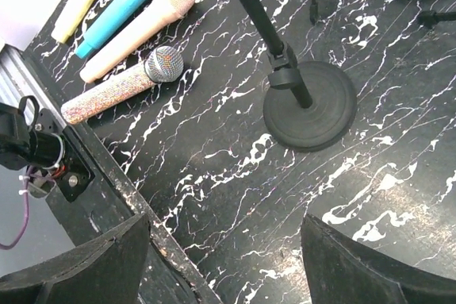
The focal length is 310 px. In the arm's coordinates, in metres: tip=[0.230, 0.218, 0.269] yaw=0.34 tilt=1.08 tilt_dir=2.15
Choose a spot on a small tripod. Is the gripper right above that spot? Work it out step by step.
Small tripod: at (428, 18)
Spot straight below the gripper: (309, 229)
Error right in the image ≈ 0.144 m
Error up in the image ≈ 0.229 m
Image right, in the arm's axes = (cos(yaw), sin(yaw)) = (cos(0.34), sin(0.34)) = (0.943, 0.333)
Image up, in the arm's axes = (-sin(yaw), cos(yaw)) = (-0.333, 0.943)
Move = error right · image right + error up · image up = 0.144 · (0.943, 0.333) + 0.229 · (-0.333, 0.943) = (0.060, 0.264) m
New position = tip + move = (0.230, 0.218) + (0.060, 0.264) = (0.290, 0.482) m
Distance to move = √(0.060² + 0.264²) = 0.271 m
Lined up (within 0.02 m)? 0.271 ≥ 0.02, so no
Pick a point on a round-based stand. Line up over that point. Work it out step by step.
Round-based stand: at (307, 129)
Spot straight below the gripper: (309, 229)
Error right in the image ≈ 0.007 m
Error up in the image ≈ 0.118 m
Image right, in the arm's axes = (cos(yaw), sin(yaw)) = (cos(0.34), sin(0.34)) = (0.943, 0.333)
Image up, in the arm's axes = (-sin(yaw), cos(yaw)) = (-0.333, 0.943)
Move = error right · image right + error up · image up = 0.007 · (0.943, 0.333) + 0.118 · (-0.333, 0.943) = (-0.033, 0.114) m
New position = tip + move = (0.230, 0.218) + (-0.033, 0.114) = (0.197, 0.332) m
Distance to move = √((-0.033)² + 0.114²) = 0.119 m
Lined up to begin with (within 0.02 m)? 0.119 ≥ 0.02, so no
